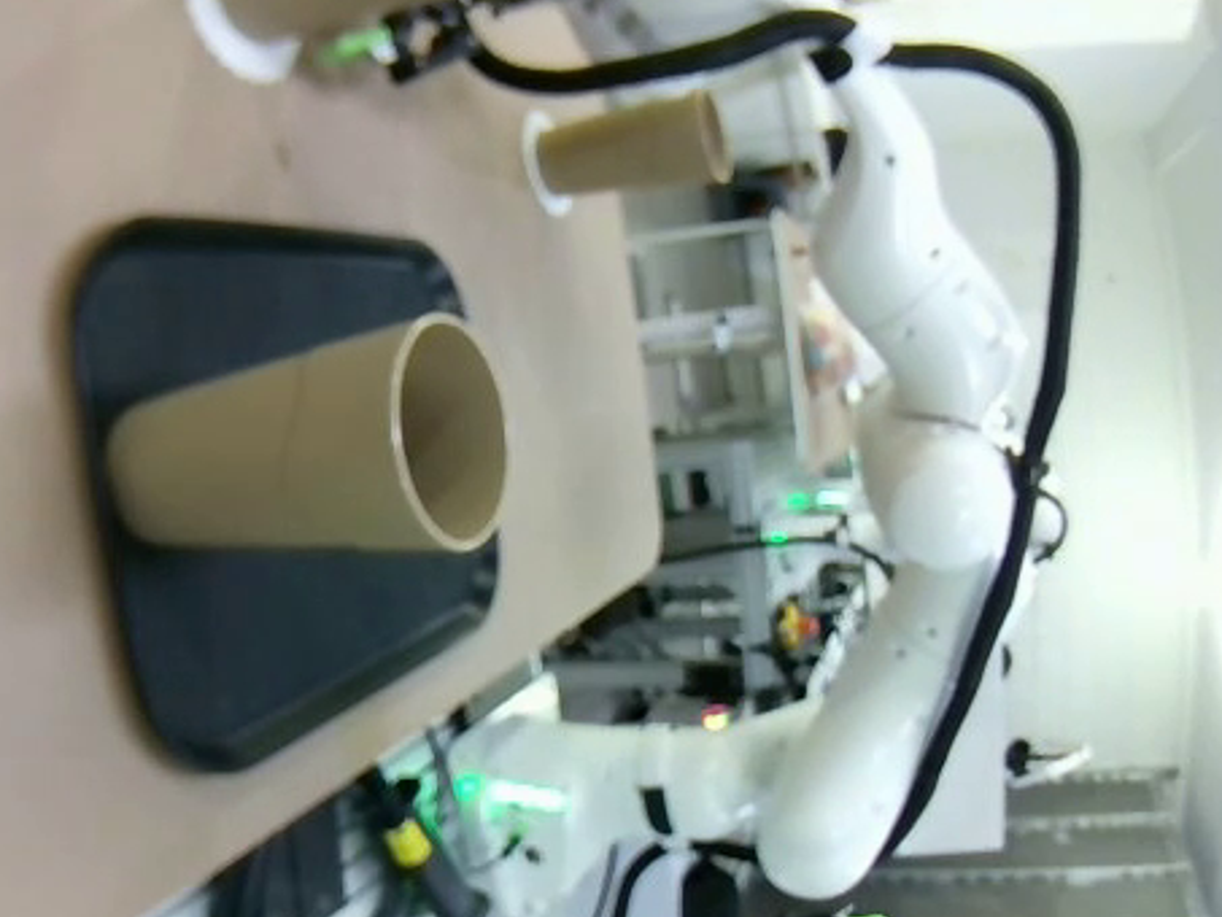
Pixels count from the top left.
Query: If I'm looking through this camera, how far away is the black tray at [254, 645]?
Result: 48.7 cm, roughly.
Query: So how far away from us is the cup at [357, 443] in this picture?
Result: About 32.4 cm from the camera.
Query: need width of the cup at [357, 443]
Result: The cup at [357, 443]: about 7.2 cm.
